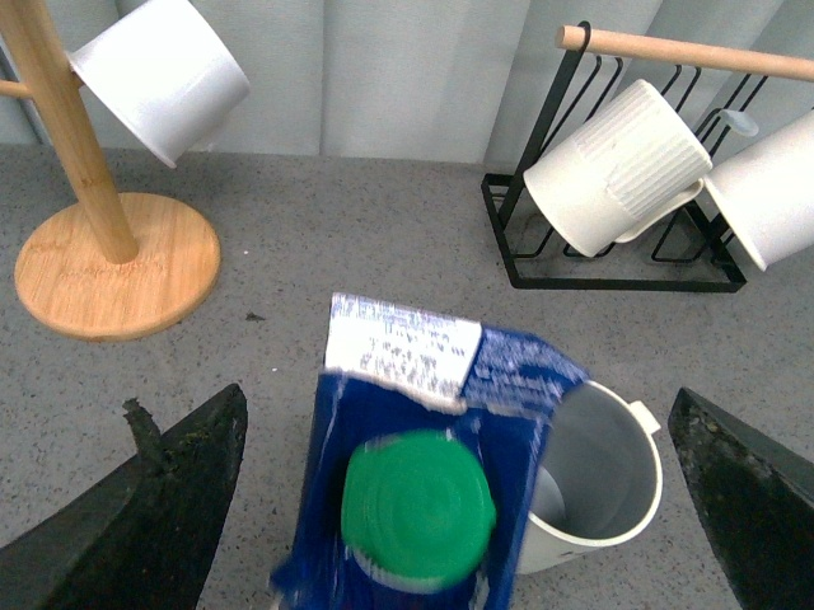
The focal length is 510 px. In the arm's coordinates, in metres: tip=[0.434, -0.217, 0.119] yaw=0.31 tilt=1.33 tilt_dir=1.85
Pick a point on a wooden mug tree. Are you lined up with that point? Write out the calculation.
Wooden mug tree: pixel (94, 240)
Going straight down, the gripper lands at: (445, 436)
Gap right in the picture ≈ -0.208 m
Gap up in the picture ≈ 0.233 m
Picture right, in the arm's axes = (cos(yaw), sin(yaw)) = (cos(0.31), sin(0.31)) = (0.952, 0.305)
Picture up, in the arm's axes = (-sin(yaw), cos(yaw)) = (-0.305, 0.952)
Move = gap right · picture right + gap up · picture up = -0.208 · (0.952, 0.305) + 0.233 · (-0.305, 0.952) = (-0.269, 0.158) m
New position = tip + move = (0.434, -0.217) + (-0.269, 0.158) = (0.165, -0.059) m
Distance to move = √((-0.269)² + 0.158²) = 0.312 m
Lined up (within 0.02 m)? 0.312 ≥ 0.02, so no
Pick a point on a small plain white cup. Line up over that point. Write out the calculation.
Small plain white cup: pixel (158, 70)
Going straight down, the gripper lands at: (445, 436)
Gap right in the picture ≈ -0.134 m
Gap up in the picture ≈ 0.208 m
Picture right, in the arm's axes = (cos(yaw), sin(yaw)) = (cos(0.31), sin(0.31)) = (0.952, 0.305)
Picture up, in the arm's axes = (-sin(yaw), cos(yaw)) = (-0.305, 0.952)
Move = gap right · picture right + gap up · picture up = -0.134 · (0.952, 0.305) + 0.208 · (-0.305, 0.952) = (-0.191, 0.157) m
New position = tip + move = (0.434, -0.217) + (-0.191, 0.157) = (0.243, -0.060) m
Distance to move = √((-0.191)² + 0.157²) = 0.247 m
Lined up before the move (within 0.02 m)? 0.247 ≥ 0.02, so no
